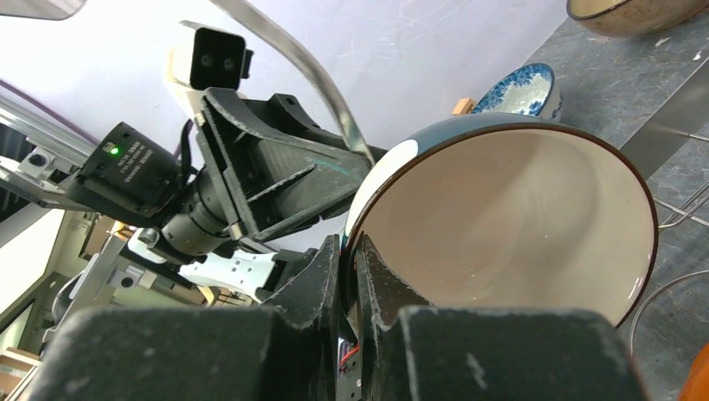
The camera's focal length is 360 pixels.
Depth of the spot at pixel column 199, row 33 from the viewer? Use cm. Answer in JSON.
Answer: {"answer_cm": 23.6}
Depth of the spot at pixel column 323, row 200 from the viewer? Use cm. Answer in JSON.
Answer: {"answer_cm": 20.2}
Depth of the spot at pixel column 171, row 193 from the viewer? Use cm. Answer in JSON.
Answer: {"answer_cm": 27.7}
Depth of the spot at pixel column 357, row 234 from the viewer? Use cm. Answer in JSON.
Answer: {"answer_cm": 12.5}
